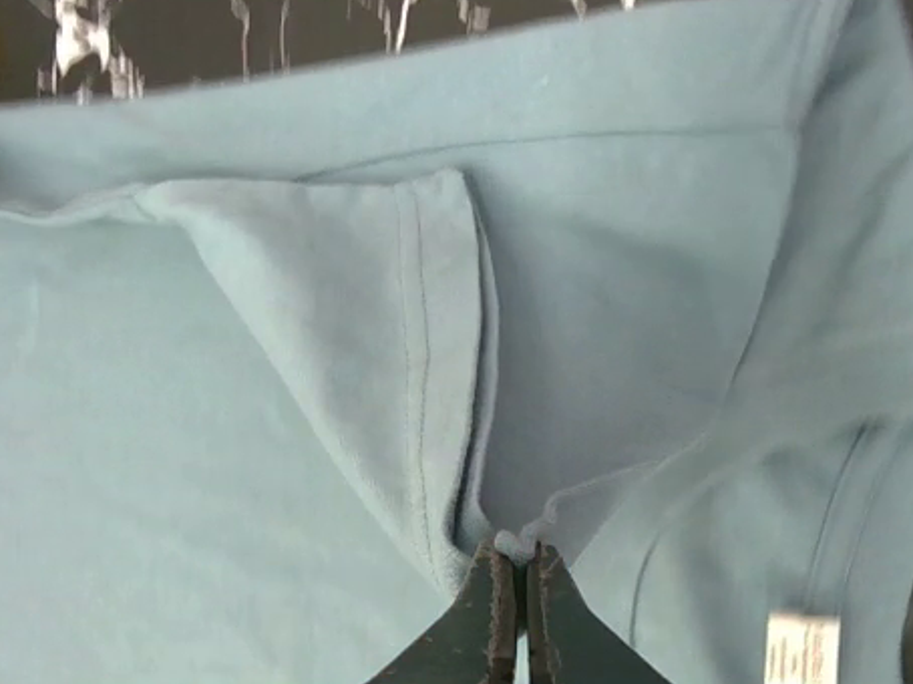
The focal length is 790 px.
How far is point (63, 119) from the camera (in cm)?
28.6
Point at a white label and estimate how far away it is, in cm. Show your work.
Pixel: (801, 654)
Opposite edges: (767, 655), (838, 658)
Size in the image = √((838 - 767)² + (658 - 655)²) = 71 px
Real size ≈ 2.0 cm
Distance from the camera = focal length × real size / size in the image = 790 × 2.0 / 71 = 22.3 cm
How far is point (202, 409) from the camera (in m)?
0.302
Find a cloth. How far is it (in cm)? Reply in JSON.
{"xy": [606, 286], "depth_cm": 24.5}
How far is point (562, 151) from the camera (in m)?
0.246
